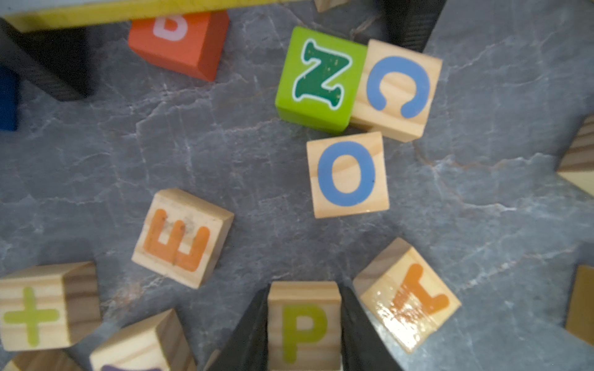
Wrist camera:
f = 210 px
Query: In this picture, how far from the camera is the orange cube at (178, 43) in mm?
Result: 82 millimetres
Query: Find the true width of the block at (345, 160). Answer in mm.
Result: 30 millimetres
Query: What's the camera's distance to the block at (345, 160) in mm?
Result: 83 millimetres
